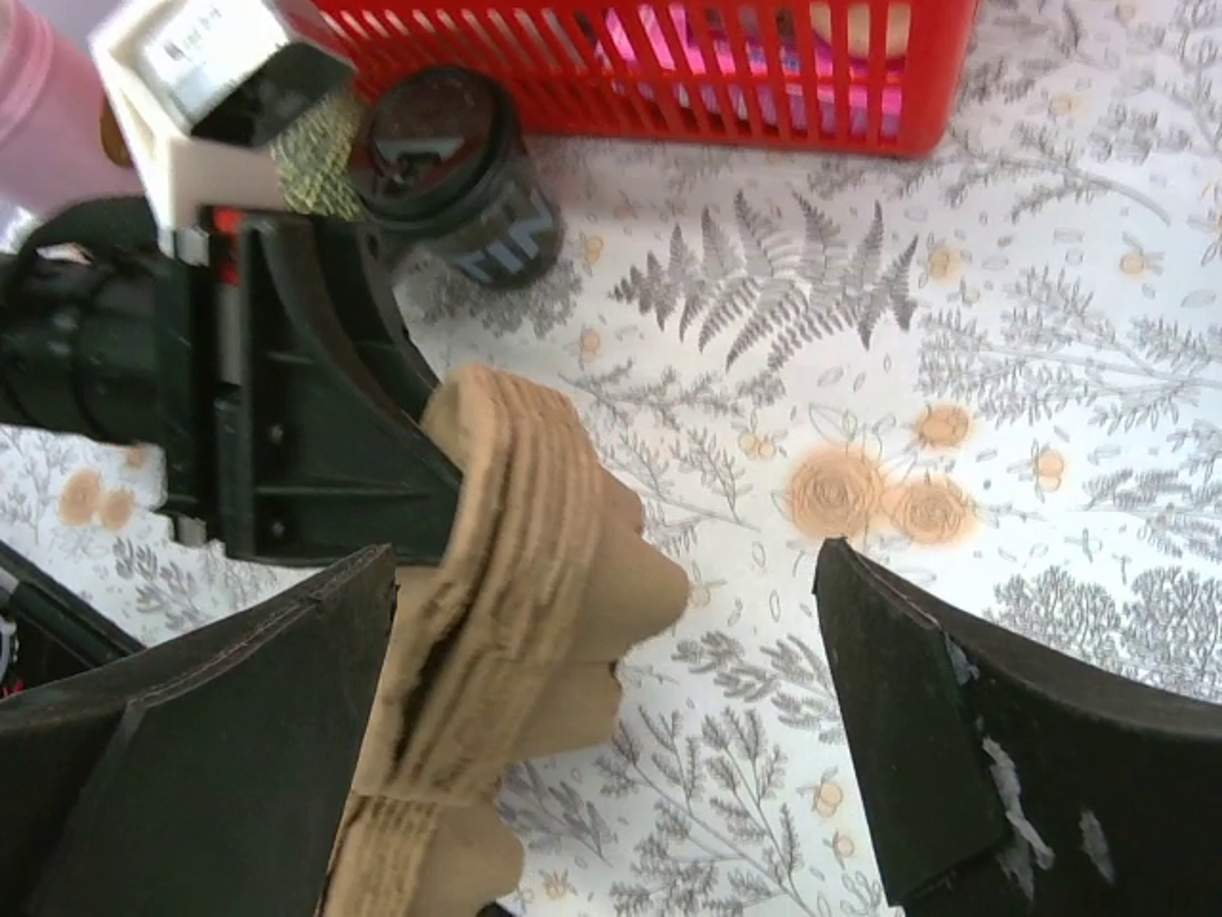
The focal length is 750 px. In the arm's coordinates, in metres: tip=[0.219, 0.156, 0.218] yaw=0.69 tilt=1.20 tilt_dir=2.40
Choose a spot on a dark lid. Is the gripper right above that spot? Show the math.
Dark lid: pixel (430, 134)
Where the gripper would land: (671, 593)
Offset right in the image: about -0.127 m
Offset up in the image: about 0.227 m
Image right, in the arm's axes = (cos(yaw), sin(yaw)) = (cos(0.69), sin(0.69)) = (0.771, 0.637)
Image up, in the arm's axes = (-sin(yaw), cos(yaw)) = (-0.637, 0.771)
Move = offset right * image right + offset up * image up = -0.127 * (0.771, 0.637) + 0.227 * (-0.637, 0.771) = (-0.243, 0.094) m
New position = tip + move = (0.219, 0.156) + (-0.243, 0.094) = (-0.024, 0.250) m
Distance to move = sqrt((-0.243)^2 + 0.094^2) = 0.261 m
Lined up (within 0.02 m)? 0.261 >= 0.02, so no
